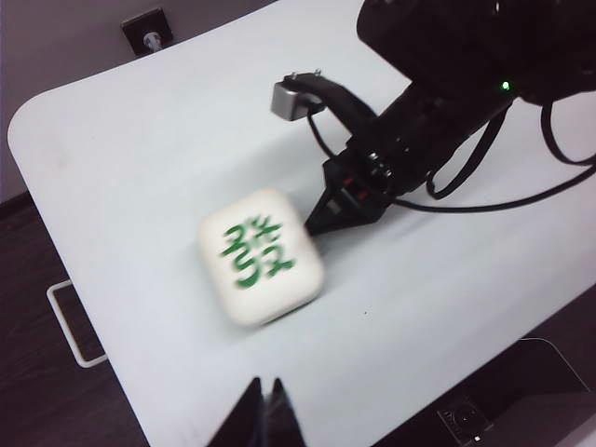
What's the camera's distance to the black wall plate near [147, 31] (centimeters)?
Roughly 84.2 cm.
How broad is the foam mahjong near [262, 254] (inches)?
Roughly 3.4 in.
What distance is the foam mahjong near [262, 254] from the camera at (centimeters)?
Estimated at 33.6 cm.
